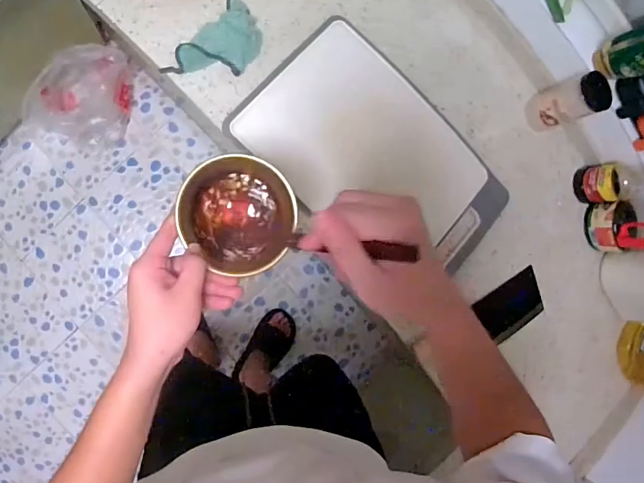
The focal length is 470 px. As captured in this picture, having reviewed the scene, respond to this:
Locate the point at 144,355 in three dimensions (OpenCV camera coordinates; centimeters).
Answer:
(-15.1, 10.1, 38.1)

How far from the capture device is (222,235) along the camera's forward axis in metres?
0.479

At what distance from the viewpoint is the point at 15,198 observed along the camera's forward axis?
1275mm

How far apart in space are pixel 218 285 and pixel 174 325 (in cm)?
7.1

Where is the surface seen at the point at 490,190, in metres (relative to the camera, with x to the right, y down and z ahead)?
(0.303, -0.086, 0.795)

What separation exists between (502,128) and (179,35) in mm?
580

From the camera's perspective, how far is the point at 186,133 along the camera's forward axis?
4.617 ft

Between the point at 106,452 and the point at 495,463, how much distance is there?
0.348m

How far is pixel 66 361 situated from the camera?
1313 millimetres

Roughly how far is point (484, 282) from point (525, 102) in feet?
1.096

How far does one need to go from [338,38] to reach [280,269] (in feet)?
2.998

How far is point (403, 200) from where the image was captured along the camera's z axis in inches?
13.51

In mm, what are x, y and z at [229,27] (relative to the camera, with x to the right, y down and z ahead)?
(-127, -328, 663)

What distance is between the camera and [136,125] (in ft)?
4.611

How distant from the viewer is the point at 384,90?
0.744 metres

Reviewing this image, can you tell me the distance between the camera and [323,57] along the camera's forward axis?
72.2cm

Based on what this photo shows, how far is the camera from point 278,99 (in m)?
0.704
